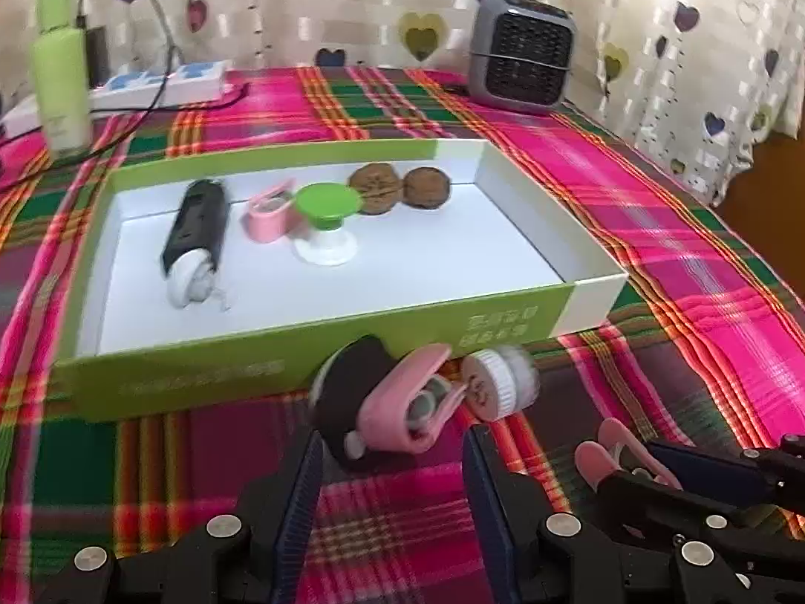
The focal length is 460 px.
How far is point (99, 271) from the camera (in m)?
0.183
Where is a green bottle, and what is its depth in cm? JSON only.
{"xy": [59, 49], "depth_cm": 23.5}
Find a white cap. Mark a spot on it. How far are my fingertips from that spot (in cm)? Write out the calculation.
Where the fingertips would meet: pixel (390, 440), depth ≈ 13.1 cm
White cap: pixel (500, 378), depth ≈ 15.7 cm
Ahead = object depth - fingertip depth = 15.7 - 13.1 = 2.6 cm
Right of the fingertips ≈ 3.9 cm
Down from the fingertips ≈ -1.5 cm
Distance = √(ahead² + right² + down²) = √(2.6² + 3.9² + (-1.5)²) = 4.9 cm
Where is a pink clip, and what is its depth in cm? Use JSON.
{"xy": [385, 411], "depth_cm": 14.2}
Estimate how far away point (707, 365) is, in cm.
20.9
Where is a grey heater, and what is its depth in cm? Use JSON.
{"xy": [521, 46], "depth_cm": 40.6}
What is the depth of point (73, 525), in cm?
11.8
